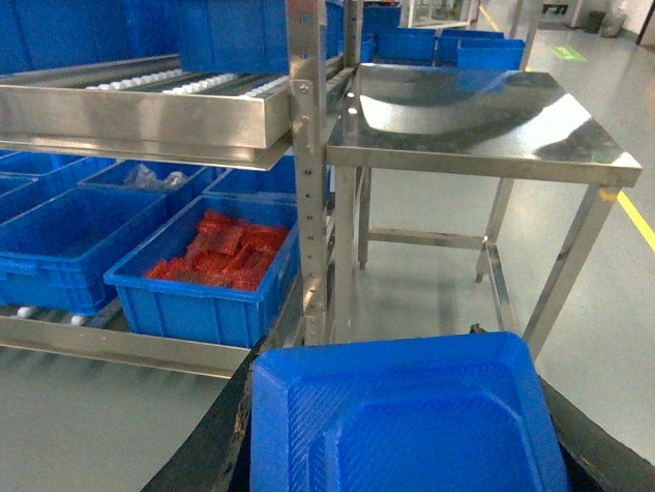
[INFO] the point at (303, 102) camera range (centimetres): 68.3
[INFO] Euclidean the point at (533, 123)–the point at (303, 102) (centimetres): 50.9
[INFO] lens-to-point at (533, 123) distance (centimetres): 87.5
